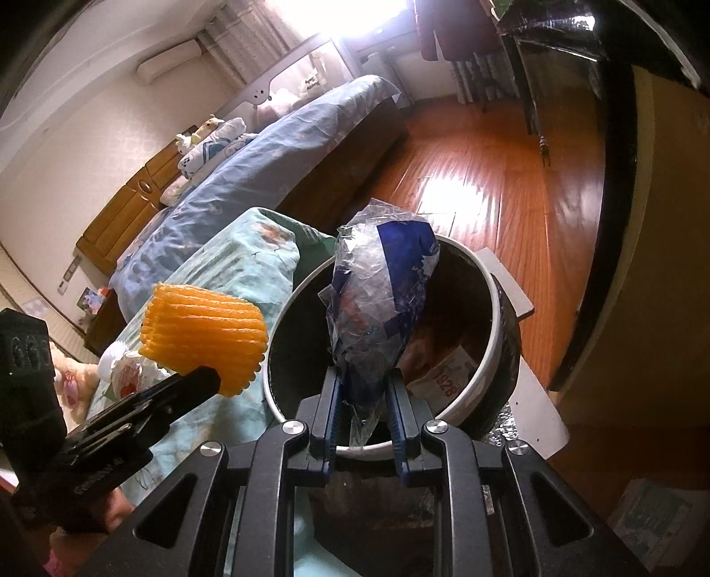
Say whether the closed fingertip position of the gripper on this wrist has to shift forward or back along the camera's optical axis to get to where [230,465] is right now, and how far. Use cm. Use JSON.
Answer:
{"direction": "back", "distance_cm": 6.5}

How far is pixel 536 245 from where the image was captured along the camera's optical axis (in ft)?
2.243

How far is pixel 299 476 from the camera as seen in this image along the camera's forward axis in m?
0.066

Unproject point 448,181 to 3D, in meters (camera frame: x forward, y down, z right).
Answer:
(1.087, -0.546, 0.391)

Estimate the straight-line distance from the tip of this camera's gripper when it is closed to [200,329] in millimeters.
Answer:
93

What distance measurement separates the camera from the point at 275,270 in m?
0.330

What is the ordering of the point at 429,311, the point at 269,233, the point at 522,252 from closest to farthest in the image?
1. the point at 429,311
2. the point at 269,233
3. the point at 522,252

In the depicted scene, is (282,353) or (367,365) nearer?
(367,365)

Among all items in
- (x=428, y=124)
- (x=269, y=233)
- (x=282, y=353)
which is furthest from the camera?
(x=428, y=124)

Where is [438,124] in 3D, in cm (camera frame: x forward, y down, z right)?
(155.7, -125.5, 54.6)

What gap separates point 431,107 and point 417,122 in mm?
396

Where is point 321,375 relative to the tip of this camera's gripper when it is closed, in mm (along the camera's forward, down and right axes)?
(152, 38, -43)

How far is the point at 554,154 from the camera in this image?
0.266 m

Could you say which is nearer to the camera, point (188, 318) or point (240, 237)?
point (188, 318)

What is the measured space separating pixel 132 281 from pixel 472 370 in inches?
32.84

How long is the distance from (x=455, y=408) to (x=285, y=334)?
180 mm

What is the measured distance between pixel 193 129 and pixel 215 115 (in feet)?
1.769

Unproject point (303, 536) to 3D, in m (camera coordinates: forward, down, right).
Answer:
(0.138, 0.163, -0.040)

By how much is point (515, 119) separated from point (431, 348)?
69.70 inches

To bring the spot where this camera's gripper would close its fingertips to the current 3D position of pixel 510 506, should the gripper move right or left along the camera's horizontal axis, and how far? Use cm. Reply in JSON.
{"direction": "right", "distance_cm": 3.9}

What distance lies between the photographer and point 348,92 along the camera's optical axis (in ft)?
3.654

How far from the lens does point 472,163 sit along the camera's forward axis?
1.099 metres

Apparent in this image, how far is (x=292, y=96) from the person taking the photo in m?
1.778

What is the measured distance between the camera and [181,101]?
6.321ft

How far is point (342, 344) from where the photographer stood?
0.118 metres

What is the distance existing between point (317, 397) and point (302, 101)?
2250mm

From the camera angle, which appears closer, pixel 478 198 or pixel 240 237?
pixel 240 237
